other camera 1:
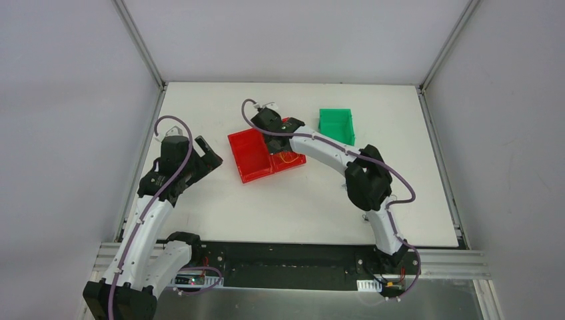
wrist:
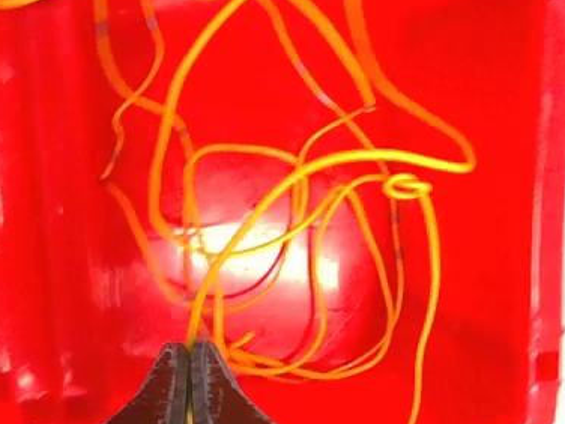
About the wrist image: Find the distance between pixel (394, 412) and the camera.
206 millimeters

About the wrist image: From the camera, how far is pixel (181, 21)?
195 millimeters

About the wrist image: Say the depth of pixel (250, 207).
208 millimeters

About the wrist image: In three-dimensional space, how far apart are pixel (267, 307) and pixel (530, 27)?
110 millimeters

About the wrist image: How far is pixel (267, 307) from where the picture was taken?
214 millimeters

